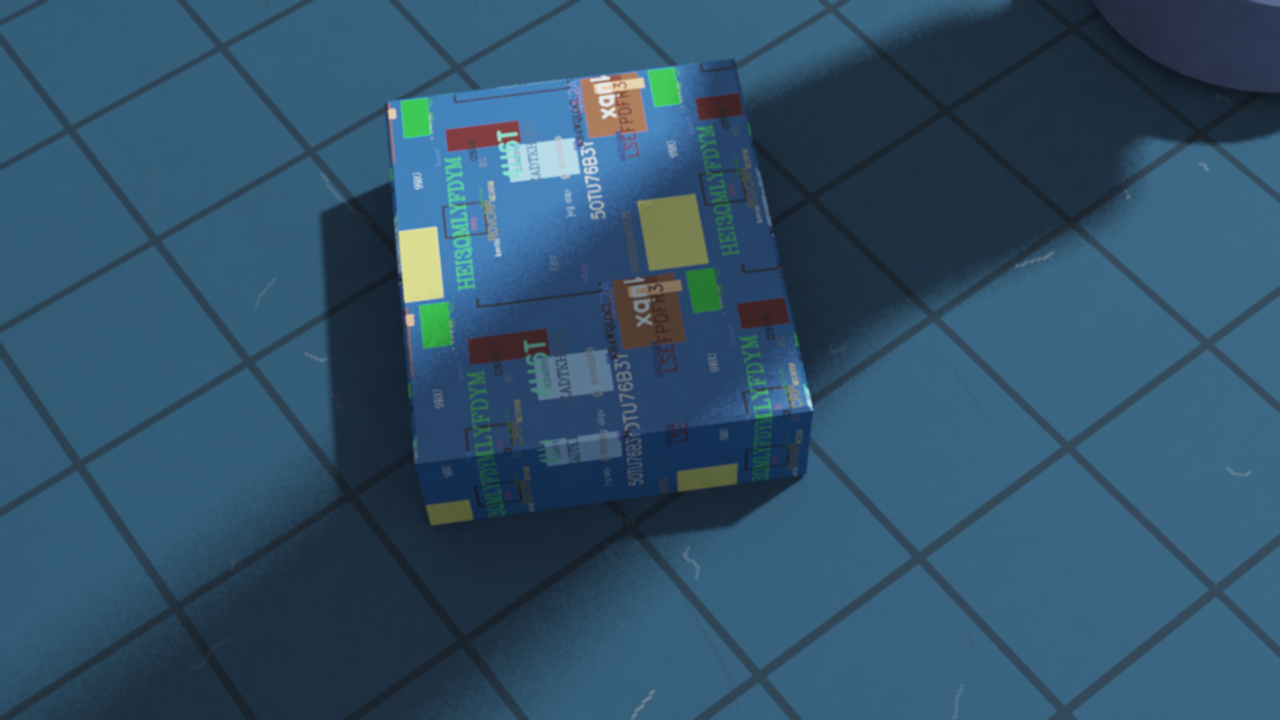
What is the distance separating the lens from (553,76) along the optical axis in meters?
0.421

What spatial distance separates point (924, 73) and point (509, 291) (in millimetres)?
122

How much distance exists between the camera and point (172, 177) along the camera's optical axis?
40.8cm

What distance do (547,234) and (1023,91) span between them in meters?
0.123

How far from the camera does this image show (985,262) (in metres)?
0.390

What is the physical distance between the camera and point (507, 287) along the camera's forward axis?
0.358m

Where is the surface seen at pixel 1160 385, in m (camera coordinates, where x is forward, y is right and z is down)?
(0.373, 0.106, 0.005)

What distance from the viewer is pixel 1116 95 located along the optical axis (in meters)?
0.414

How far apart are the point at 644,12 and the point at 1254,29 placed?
0.137 metres

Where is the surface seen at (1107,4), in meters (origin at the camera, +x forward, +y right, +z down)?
(0.418, 0.107, -0.081)

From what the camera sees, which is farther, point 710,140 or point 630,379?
point 710,140

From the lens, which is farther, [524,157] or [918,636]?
[524,157]

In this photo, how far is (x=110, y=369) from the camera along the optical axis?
0.381 m

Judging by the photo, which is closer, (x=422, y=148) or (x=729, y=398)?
(x=729, y=398)

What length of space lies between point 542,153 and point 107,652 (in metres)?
0.130

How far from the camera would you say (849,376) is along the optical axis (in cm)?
37.6

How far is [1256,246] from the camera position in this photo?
39.1 centimetres

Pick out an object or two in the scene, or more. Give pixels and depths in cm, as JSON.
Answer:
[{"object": "box", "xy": [591, 293], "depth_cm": 35.6}]
